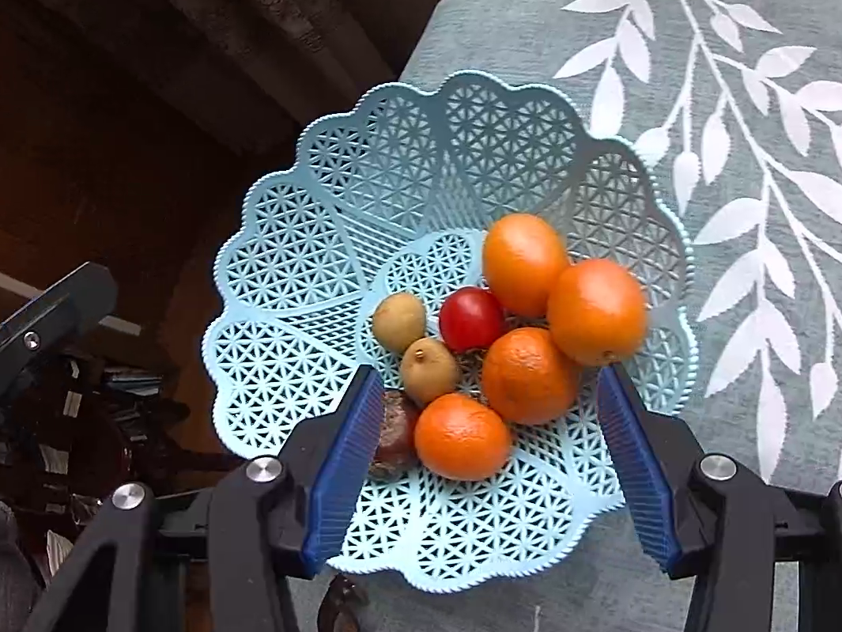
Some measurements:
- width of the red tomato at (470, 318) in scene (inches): 1.1
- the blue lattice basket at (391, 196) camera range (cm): 24.7
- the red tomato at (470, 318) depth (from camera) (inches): 8.0
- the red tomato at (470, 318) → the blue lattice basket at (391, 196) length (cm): 8.4
